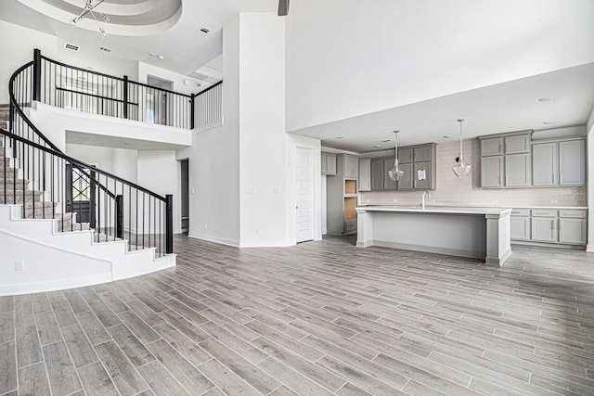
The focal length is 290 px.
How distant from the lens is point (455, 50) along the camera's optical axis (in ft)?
13.0

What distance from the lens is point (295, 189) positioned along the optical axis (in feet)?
22.1

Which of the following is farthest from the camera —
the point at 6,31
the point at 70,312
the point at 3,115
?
the point at 6,31

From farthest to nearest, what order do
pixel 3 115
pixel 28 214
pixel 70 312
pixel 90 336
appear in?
pixel 3 115 > pixel 28 214 > pixel 70 312 > pixel 90 336

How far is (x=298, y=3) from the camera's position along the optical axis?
5980mm

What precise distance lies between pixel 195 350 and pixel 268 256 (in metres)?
3.27

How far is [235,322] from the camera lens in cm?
263

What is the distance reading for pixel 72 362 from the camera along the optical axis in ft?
6.58

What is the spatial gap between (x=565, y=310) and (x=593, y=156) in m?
4.70

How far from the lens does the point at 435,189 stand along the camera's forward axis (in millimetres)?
8328

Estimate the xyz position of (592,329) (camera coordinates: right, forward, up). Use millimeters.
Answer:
(2567, 2480, -1144)

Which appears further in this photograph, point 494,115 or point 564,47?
point 494,115

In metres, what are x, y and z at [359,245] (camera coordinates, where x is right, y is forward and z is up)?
(1.40, 6.39, -1.06)

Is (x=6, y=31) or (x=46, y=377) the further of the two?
(x=6, y=31)

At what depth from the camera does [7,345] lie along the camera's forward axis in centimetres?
223

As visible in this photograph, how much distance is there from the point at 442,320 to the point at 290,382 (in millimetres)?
1650

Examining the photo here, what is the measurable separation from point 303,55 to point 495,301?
544 cm

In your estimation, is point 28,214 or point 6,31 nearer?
point 28,214

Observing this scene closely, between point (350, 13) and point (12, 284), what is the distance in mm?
6298

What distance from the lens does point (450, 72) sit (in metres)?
4.03

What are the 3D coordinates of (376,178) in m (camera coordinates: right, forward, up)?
(2.58, 9.29, 0.63)

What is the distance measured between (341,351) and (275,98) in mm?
5581

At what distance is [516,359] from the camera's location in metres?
2.03
